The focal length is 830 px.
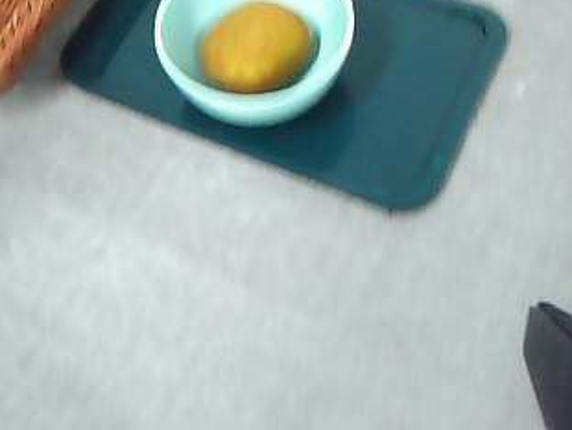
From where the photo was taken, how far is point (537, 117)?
0.52 metres

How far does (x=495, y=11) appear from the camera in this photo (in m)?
0.55

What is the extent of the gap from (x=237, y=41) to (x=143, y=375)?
20.2cm

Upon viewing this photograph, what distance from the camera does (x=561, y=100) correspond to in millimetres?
525

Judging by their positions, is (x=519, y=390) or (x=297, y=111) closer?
(x=519, y=390)

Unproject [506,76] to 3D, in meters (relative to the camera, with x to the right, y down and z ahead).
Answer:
(0.139, -0.088, 0.534)

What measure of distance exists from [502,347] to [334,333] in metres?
0.09

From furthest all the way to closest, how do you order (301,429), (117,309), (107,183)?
(107,183)
(117,309)
(301,429)

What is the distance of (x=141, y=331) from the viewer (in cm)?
47.4

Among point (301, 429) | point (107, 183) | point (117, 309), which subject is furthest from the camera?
point (107, 183)

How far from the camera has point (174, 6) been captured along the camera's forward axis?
0.50m

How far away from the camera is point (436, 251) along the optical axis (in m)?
0.49

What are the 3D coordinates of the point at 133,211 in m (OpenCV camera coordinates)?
(-0.093, -0.002, 0.506)

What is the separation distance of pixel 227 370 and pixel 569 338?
0.36m

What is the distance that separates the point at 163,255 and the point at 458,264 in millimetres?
170

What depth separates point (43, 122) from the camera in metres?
0.54

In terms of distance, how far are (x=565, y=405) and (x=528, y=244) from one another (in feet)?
1.26

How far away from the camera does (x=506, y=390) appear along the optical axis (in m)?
0.46

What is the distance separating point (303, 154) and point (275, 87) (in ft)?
0.15

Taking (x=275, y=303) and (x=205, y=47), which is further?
(x=205, y=47)

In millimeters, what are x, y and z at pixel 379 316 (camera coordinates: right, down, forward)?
(51, 55, 474)

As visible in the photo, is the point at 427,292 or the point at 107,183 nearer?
the point at 427,292

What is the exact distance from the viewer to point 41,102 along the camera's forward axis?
1.778 ft
